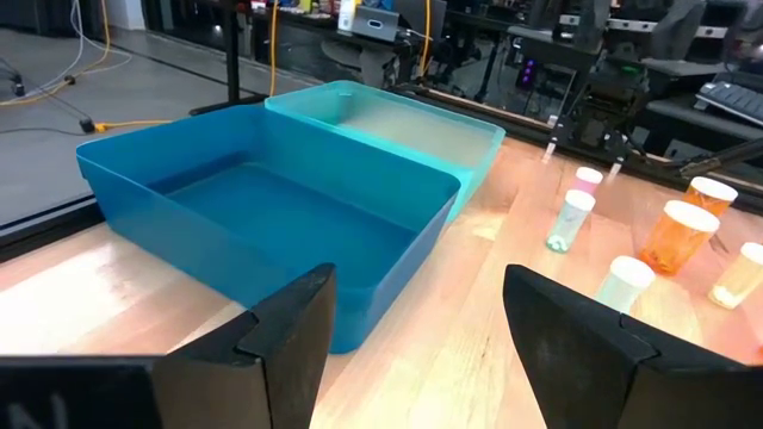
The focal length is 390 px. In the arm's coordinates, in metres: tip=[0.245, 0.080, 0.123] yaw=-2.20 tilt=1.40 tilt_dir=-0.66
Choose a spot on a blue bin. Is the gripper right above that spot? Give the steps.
Blue bin: at (258, 227)
Where the gripper would land: below the picture
Gap right in the picture ≈ -0.103 m
Gap up in the picture ≈ 0.216 m
Picture right, in the arm's axes = (cos(yaw), sin(yaw)) = (cos(-2.20), sin(-2.20)) = (-0.589, -0.808)
Picture up, in the arm's axes = (-sin(yaw), cos(yaw)) = (0.808, -0.589)
Move = gap right × picture right + gap up × picture up = -0.103 × (-0.589, -0.808) + 0.216 × (0.808, -0.589) = (0.235, -0.044) m
Target = tip + move = (0.245, 0.080) + (0.235, -0.044) = (0.480, 0.036) m
Length of the move = √(0.235² + (-0.044)²) = 0.239 m
Lined up (within 0.02 m)? 0.239 ≥ 0.02, so no
